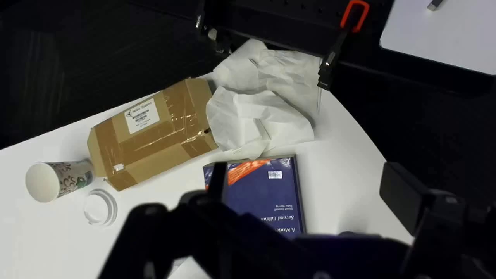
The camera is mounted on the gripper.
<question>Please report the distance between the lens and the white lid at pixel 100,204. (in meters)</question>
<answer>0.672 meters</answer>
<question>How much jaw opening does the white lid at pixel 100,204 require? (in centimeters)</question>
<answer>7.8 centimeters</answer>
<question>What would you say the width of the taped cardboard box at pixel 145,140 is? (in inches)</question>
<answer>6.1 inches</answer>
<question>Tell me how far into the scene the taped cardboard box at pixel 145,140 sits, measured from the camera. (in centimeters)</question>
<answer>58.8 centimeters</answer>
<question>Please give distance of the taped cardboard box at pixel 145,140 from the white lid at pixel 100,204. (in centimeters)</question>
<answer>22.1 centimeters</answer>
